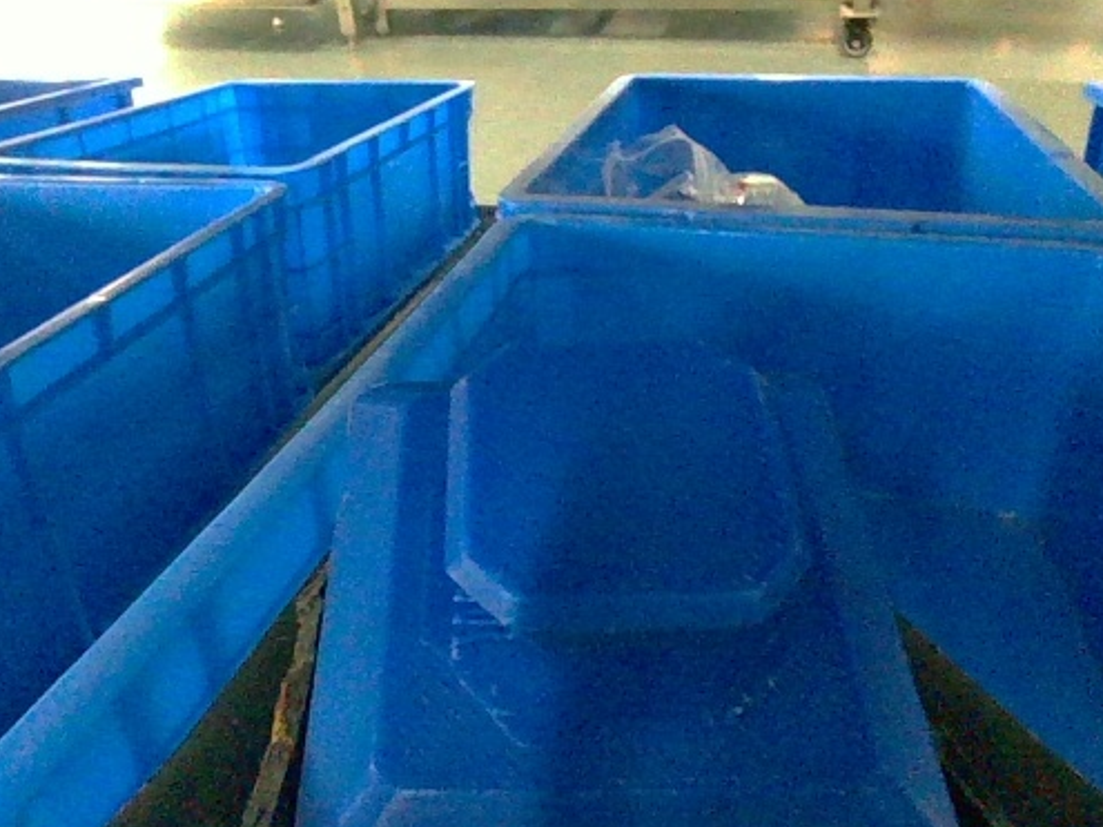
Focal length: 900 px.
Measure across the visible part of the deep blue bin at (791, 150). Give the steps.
True size ≈ 34.5 cm
Edges: (566, 135), (1091, 170)
Size in pixels = √((1091 − 566)² + (170 − 135)²) = 526 px
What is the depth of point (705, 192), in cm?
68.9
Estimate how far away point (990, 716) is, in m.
0.071
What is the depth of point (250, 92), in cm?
103.6
